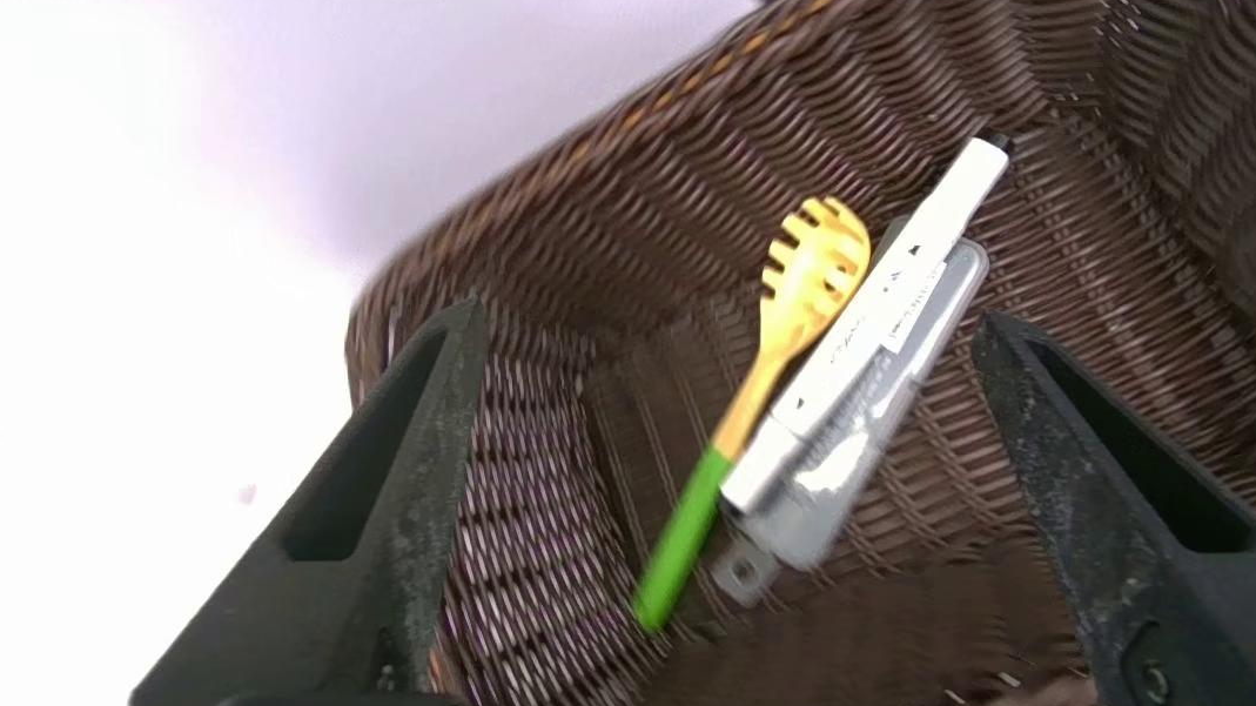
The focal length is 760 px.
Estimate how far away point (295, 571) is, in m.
0.08
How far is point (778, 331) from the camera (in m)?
0.27
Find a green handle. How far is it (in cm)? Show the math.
Position in the image: (684, 535)
Edge pixels: (643, 626), (721, 455)
Apparent span = sqrt((721 - 643)^2 + (626 - 455)^2) = 188 px
True span: about 7.4 cm
Depth = focal length * true span / apparent span = 760 * 7.4 / 188 = 29.9 cm
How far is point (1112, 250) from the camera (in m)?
0.25
